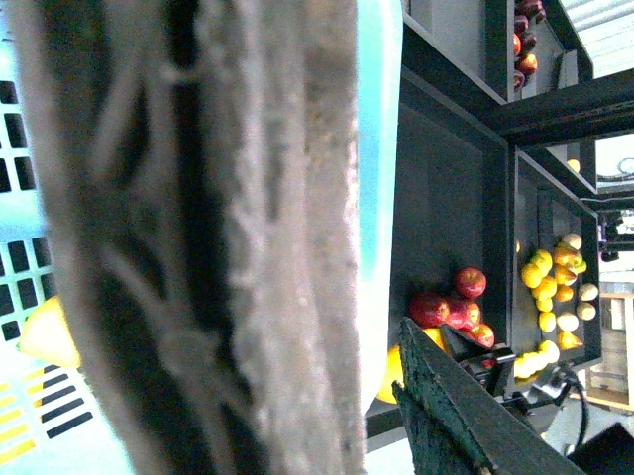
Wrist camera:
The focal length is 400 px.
Question: I want to know how far the point at (x=434, y=435) is from the camera. Answer in inches.
Answer: 3.0 inches

Question: Which of the point at (x=405, y=394) and the point at (x=489, y=452) is at the front, depth-wise?
Answer: the point at (x=489, y=452)

Question: From the camera, how far is the point at (x=510, y=436), in inches?
Answer: 2.5 inches

Question: Where along the depth axis is the point at (x=429, y=384), counting from the camera, in inches?
Answer: 3.1 inches

Question: Any idea how far the point at (x=434, y=435) is from the point at (x=429, y=384), in inches?
Answer: 0.4 inches

